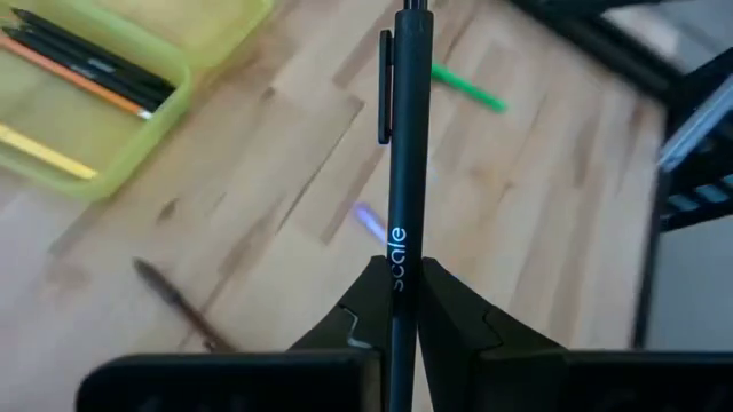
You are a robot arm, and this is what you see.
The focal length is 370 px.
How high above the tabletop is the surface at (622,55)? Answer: About 17 millimetres
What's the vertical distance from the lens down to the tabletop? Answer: About 315 millimetres
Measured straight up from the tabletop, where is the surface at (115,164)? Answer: About 16 millimetres
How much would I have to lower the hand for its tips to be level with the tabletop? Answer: About 212 millimetres
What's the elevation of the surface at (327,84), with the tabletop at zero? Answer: About 0 millimetres
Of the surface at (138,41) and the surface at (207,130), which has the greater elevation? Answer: The surface at (138,41)
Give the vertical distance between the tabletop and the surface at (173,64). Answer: About 27 millimetres
